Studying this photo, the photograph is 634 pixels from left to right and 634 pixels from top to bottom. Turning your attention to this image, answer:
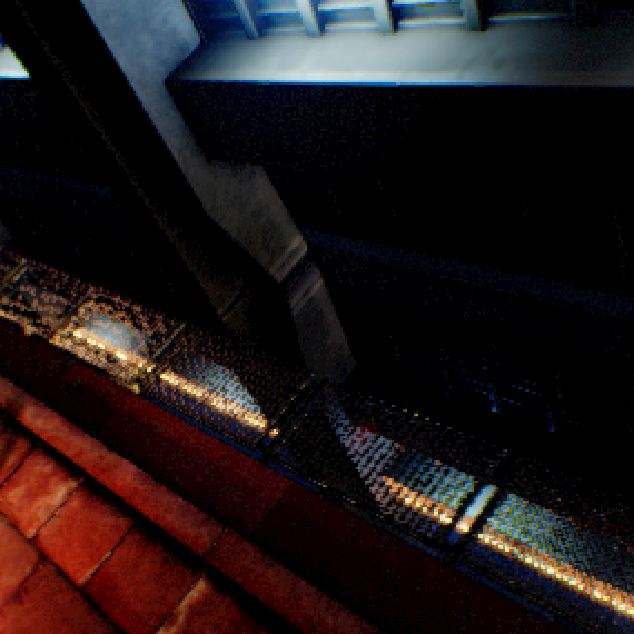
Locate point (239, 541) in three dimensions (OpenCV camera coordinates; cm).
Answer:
(-77, 221, 662)

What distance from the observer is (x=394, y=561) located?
6.33 metres

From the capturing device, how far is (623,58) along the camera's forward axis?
35.5 ft

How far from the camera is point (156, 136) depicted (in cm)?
1707

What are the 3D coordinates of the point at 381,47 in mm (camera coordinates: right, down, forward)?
(965, -4423, 13755)

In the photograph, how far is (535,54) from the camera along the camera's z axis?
11717 mm

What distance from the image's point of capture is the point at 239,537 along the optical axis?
666cm

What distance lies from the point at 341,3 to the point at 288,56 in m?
1.30

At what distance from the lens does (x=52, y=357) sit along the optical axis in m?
10.7

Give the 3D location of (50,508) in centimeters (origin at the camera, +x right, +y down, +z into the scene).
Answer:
(-329, 235, 812)

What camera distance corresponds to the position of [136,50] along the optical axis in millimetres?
16149

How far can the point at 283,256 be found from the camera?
20783 millimetres

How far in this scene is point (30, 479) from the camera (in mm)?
8622

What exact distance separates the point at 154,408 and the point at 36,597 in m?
2.80
